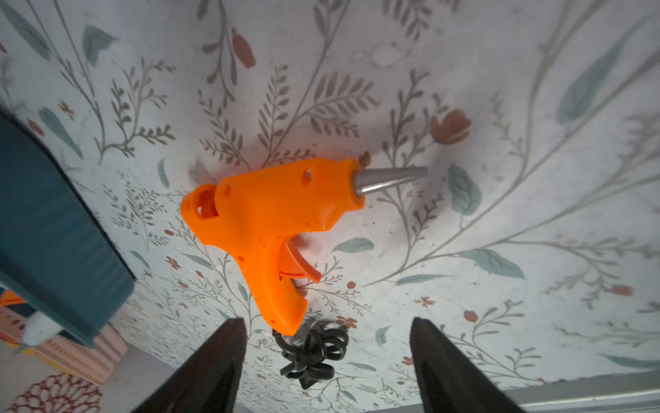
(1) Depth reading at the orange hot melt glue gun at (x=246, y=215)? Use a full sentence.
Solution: The picture puts the orange hot melt glue gun at (x=246, y=215) at a depth of 10.8 centimeters.
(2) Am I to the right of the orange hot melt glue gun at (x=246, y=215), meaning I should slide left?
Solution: yes
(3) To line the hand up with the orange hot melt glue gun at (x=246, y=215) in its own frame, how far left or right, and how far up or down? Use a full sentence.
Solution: Aligning the claw with the orange hot melt glue gun at (x=246, y=215) in the gripper frame takes 3.9 centimeters left and 3.4 centimeters up.
